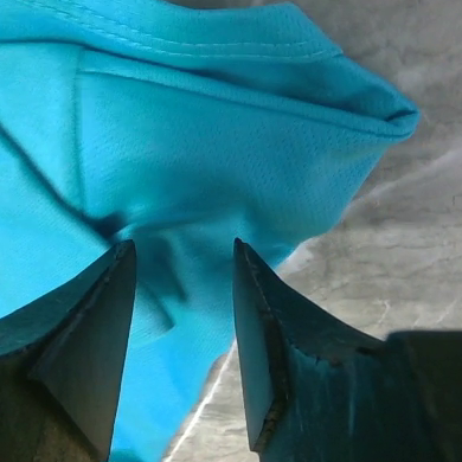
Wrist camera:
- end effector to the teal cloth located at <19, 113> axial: 23 mm
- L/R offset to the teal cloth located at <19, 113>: Left by 47 mm
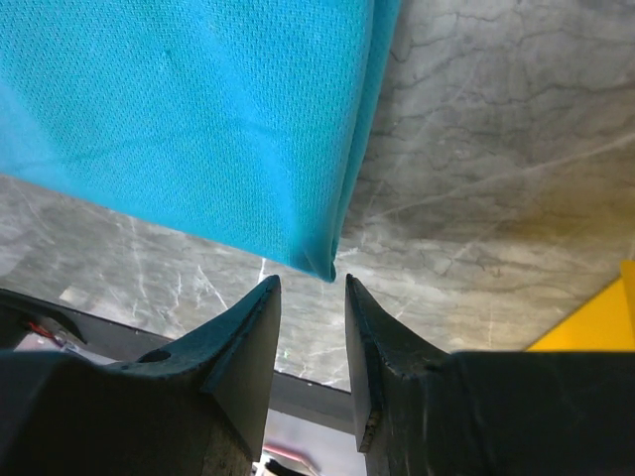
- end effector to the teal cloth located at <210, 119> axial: 26 mm
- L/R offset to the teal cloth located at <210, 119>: Left by 31 mm
